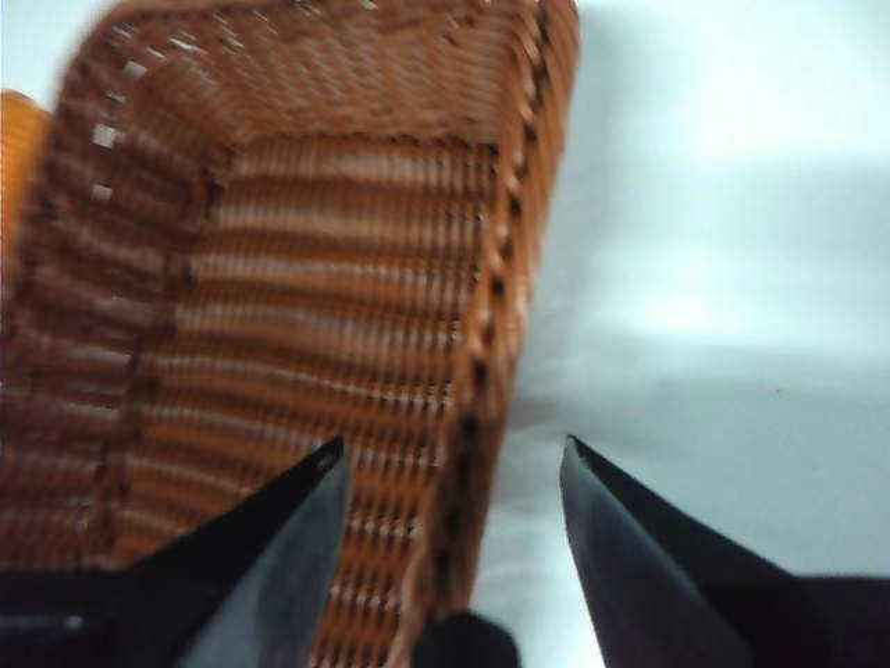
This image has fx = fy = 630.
What horizontal-and-vertical displacement aligns the gripper with the basket at 282,226?
a) 2.7 inches right; 0.8 inches up
b) 2.7 inches left; 0.8 inches up
c) 2.7 inches right; 0.8 inches down
d) 2.7 inches left; 0.8 inches down

b

the depth at the basket at 282,226?
a) 103.9 inches
b) 9.8 inches
c) 47.3 inches
d) 21.5 inches

b

